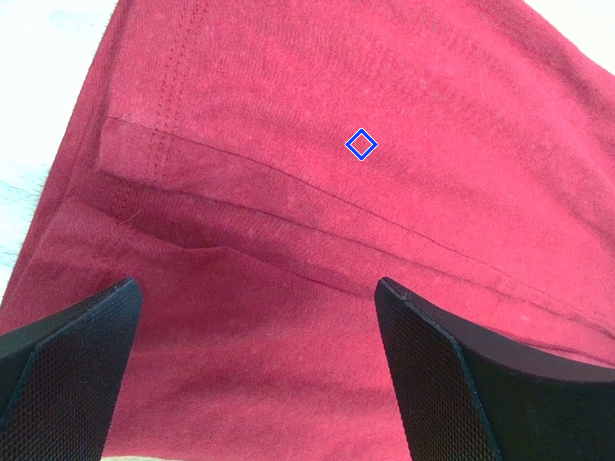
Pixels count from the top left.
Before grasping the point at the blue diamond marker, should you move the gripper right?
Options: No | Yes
Yes
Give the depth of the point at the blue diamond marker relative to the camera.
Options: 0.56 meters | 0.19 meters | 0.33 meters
0.19 meters
